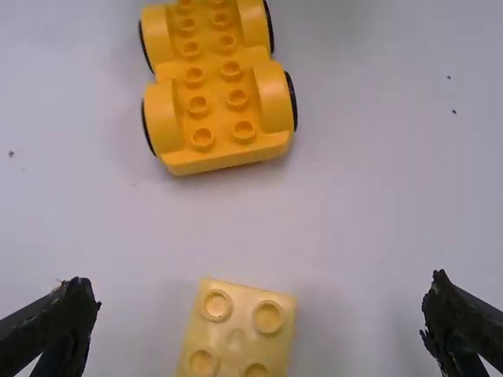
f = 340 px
Distance from the end of the fingers to the pale yellow block, please. Report lengths in cm.
approx. 1.7 cm

